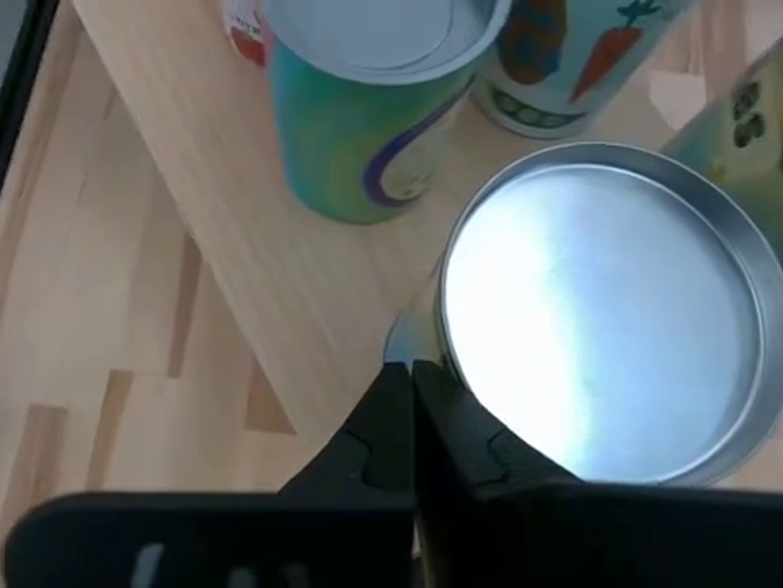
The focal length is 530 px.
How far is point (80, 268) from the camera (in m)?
0.346
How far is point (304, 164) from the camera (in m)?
0.175
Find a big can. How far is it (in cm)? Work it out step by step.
Location: (612, 311)
Opposite edges: (465, 210), (775, 418)
Size in the image = √((775 - 465)² + (418 - 210)²) = 373 px
Physical size ≈ 7.5 cm
Depth = focal length · physical size / size in the image = 530 · 7.5 / 373 = 10.7 cm
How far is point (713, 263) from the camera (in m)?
0.117
